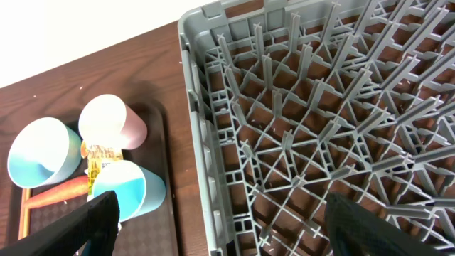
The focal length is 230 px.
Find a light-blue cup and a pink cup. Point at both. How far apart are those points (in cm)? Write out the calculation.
Light-blue cup: pixel (45, 157), depth ~ 43.0 cm
Pink cup: pixel (109, 121), depth ~ 37.0 cm
Difference in the image plane ~ 16.7 cm
Depth difference = 43.0 - 37.0 = 6.0 cm
Distance = sqrt(difference in the image plane**2 + depth difference**2) = sqrt(16.7**2 + 6.0**2) = 17.7 cm
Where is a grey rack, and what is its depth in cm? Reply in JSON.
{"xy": [307, 143], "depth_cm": 32.8}
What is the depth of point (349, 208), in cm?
7.5
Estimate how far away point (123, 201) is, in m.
0.325
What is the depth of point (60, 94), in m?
0.475
